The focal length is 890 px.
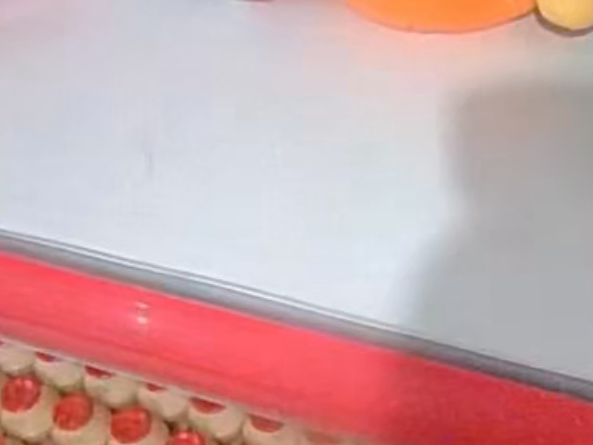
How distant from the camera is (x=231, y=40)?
553 millimetres

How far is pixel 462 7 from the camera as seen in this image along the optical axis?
47.2cm

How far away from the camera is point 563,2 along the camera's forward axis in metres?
0.464

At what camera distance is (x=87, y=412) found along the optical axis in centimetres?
68.9

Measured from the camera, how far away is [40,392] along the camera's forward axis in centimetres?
71.1

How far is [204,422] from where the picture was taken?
0.699m
